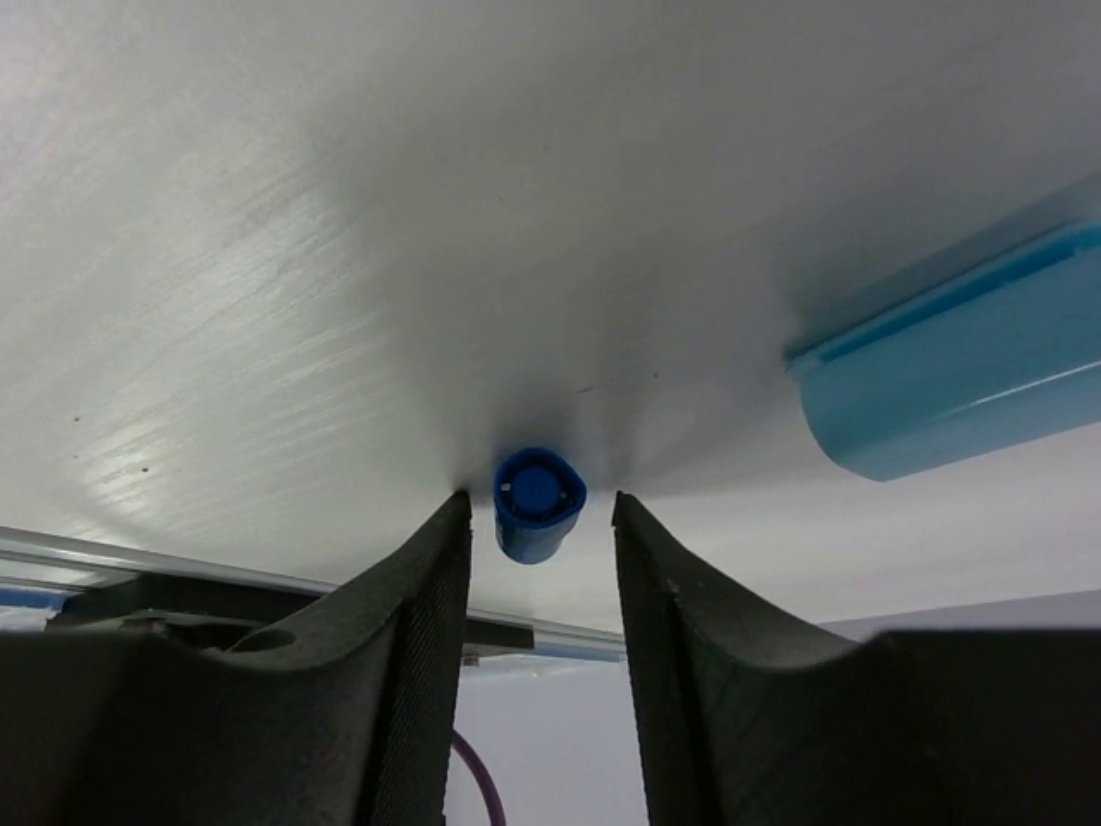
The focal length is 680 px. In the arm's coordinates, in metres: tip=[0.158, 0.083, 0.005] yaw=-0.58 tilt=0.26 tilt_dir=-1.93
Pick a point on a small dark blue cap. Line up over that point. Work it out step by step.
Small dark blue cap: pixel (537, 491)
Where the gripper would land: (538, 508)
Gap right in the picture ≈ 0.000 m
Gap up in the picture ≈ 0.024 m
Picture right, in the arm's axes = (cos(yaw), sin(yaw)) = (cos(-0.58), sin(-0.58)) = (0.836, -0.548)
Picture up, in the arm's axes = (-sin(yaw), cos(yaw)) = (0.548, 0.836)
Move = gap right * picture right + gap up * picture up = 0.000 * (0.836, -0.548) + 0.024 * (0.548, 0.836) = (0.013, 0.020) m
Target = tip + move = (0.158, 0.083) + (0.013, 0.020) = (0.171, 0.103) m
Length of the move = sqrt(0.013^2 + 0.020^2) = 0.024 m
Already lined up (within 0.02 m)? 0.024 >= 0.02, so no
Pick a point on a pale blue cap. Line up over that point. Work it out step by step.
Pale blue cap: pixel (964, 370)
Where the gripper would land: (538, 508)
Gap right in the picture ≈ 0.049 m
Gap up in the picture ≈ 0.076 m
Picture right, in the arm's axes = (cos(yaw), sin(yaw)) = (cos(-0.58), sin(-0.58)) = (0.836, -0.548)
Picture up, in the arm's axes = (-sin(yaw), cos(yaw)) = (0.548, 0.836)
Move = gap right * picture right + gap up * picture up = 0.049 * (0.836, -0.548) + 0.076 * (0.548, 0.836) = (0.083, 0.037) m
Target = tip + move = (0.158, 0.083) + (0.083, 0.037) = (0.241, 0.120) m
Length of the move = sqrt(0.083^2 + 0.037^2) = 0.091 m
Already lined up (within 0.02 m)? 0.091 >= 0.02, so no
